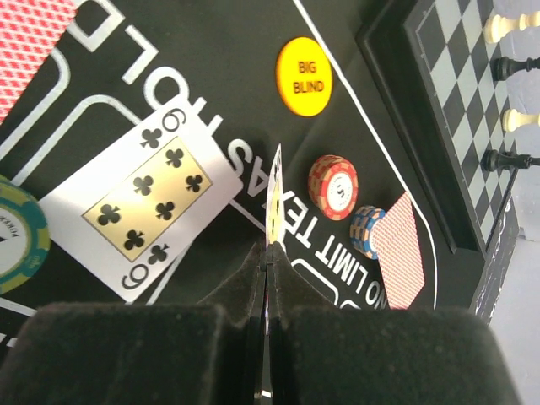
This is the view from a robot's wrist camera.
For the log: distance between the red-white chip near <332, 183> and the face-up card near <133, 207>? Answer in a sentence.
Taking depth into account, the red-white chip near <332, 183> and the face-up card near <133, 207> are 12.5 cm apart.
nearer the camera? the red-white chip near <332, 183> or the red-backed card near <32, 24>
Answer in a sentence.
When the red-white chip near <332, 183> and the red-backed card near <32, 24> are compared by distance to the camera, the closer is the red-backed card.
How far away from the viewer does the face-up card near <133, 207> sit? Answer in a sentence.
The distance from the camera to the face-up card near <133, 207> is 15.7 cm.
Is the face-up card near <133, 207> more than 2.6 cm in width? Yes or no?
Yes.
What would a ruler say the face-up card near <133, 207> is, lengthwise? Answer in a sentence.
The actual length of the face-up card near <133, 207> is close to 8.8 cm.
